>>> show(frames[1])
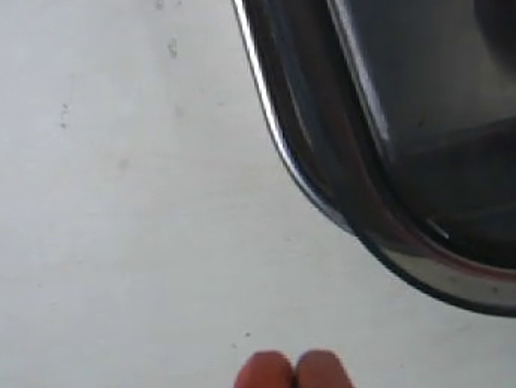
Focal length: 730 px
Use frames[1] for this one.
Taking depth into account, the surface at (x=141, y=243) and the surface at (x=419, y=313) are 3.4 inches apart.
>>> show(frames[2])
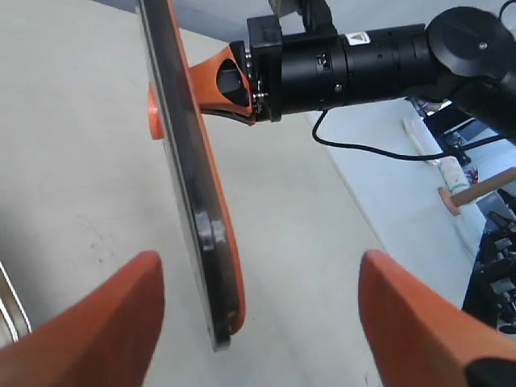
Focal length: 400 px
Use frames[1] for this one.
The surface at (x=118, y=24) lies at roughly 8.3 inches from the camera.
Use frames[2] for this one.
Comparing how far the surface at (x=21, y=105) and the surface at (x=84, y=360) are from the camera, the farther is the surface at (x=21, y=105).
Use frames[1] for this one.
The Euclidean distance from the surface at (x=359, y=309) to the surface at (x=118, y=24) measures 4.3 inches.
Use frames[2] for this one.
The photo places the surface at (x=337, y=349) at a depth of 21.7 inches.
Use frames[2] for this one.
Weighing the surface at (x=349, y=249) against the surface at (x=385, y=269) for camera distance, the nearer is the surface at (x=385, y=269).
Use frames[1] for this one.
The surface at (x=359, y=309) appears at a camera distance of 8.8 inches.
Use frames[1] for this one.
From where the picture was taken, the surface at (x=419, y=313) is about 8.8 inches away.
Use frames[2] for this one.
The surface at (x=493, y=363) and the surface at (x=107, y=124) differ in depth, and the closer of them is the surface at (x=493, y=363).
